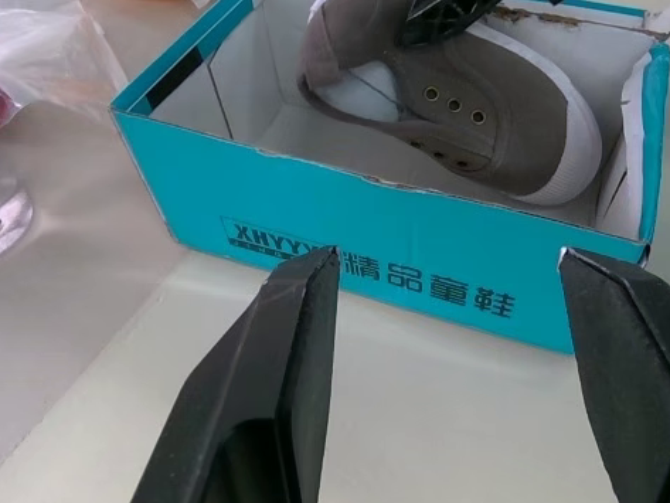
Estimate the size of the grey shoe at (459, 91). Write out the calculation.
Actual size ≈ 15.3 cm
Edge pixels: (309, 22), (600, 156)
Size in pixels = sqrt((600 - 309)^2 + (156 - 22)^2) = 320 px
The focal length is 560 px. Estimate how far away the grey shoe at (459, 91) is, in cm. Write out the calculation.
Depth = focal length * actual size / size in pixels = 560 * 15.3 / 320 = 26.8 cm
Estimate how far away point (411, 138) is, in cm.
28.1
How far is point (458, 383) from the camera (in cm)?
23.7
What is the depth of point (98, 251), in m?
0.30
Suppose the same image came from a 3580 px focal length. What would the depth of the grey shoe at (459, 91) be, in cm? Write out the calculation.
Depth = focal length * actual size / size in pixels = 3580 * 15.3 / 320 = 171.2 cm
